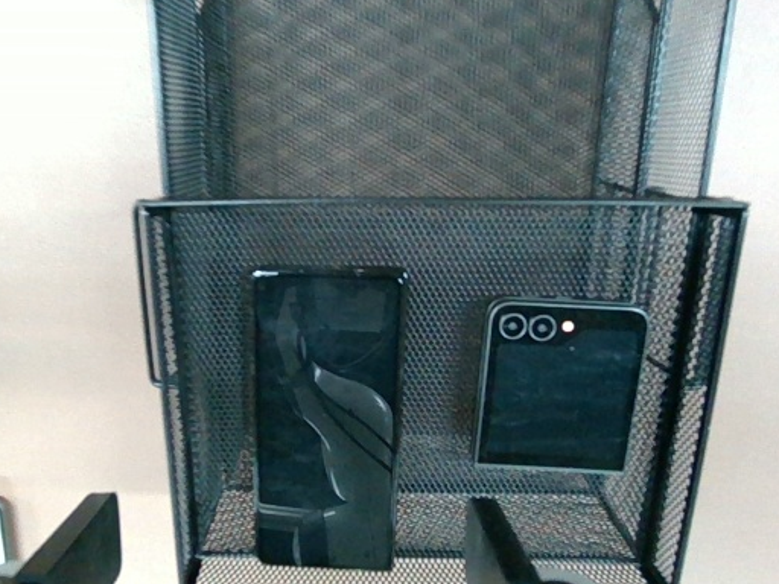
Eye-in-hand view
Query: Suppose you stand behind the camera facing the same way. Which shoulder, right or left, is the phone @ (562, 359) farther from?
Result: left
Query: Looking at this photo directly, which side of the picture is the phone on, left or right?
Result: right
